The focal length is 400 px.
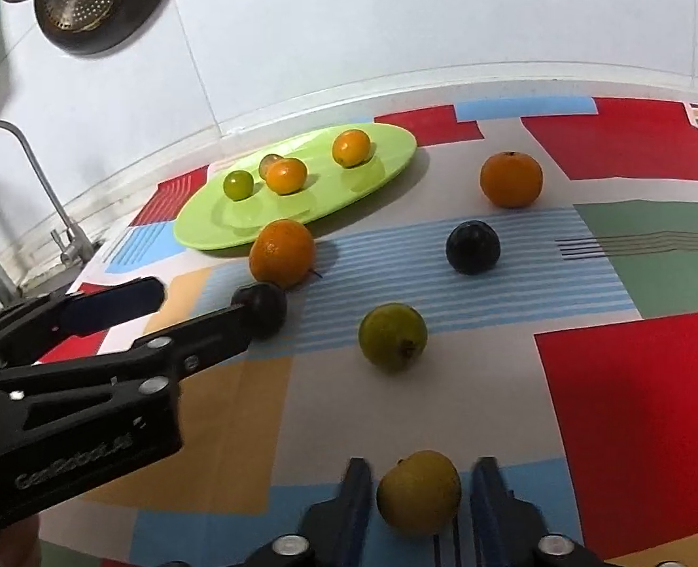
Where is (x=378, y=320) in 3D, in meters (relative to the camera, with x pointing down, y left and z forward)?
(0.015, -0.012, 0.160)

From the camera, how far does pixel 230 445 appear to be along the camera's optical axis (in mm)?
162

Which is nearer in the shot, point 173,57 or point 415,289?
point 415,289

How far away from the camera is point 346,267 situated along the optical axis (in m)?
0.24

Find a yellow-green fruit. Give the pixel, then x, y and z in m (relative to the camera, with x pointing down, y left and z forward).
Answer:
[420,490], at (0.057, -0.019, 0.100)

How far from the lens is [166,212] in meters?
0.43

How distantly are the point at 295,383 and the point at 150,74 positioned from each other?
1.495 feet

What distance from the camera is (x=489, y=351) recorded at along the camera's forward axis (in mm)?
161

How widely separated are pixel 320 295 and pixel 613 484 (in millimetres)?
171

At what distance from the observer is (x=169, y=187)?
1.567 ft

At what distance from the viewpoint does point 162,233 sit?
1.289ft

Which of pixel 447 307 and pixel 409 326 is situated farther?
pixel 447 307

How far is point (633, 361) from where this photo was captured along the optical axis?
0.13 meters

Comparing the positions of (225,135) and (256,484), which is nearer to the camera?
(256,484)

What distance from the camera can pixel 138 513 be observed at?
0.479 ft

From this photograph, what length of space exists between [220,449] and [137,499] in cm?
5.3

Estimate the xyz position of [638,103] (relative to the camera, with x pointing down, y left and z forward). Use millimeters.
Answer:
(-226, -306, 338)

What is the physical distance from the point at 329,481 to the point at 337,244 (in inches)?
6.22
